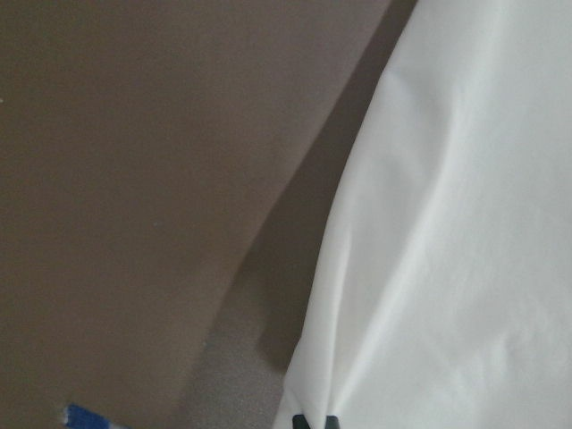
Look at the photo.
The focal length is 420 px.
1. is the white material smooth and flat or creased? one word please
creased
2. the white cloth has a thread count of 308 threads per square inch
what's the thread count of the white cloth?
the white cloth has a thread count of 308 threads per square inch.
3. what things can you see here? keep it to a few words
white fabric, brown surface, small blue object at the edge
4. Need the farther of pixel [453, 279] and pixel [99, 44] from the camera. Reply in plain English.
Pixel [453, 279] is farther.
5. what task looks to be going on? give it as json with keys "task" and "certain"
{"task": "handling a white cloth", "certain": false}
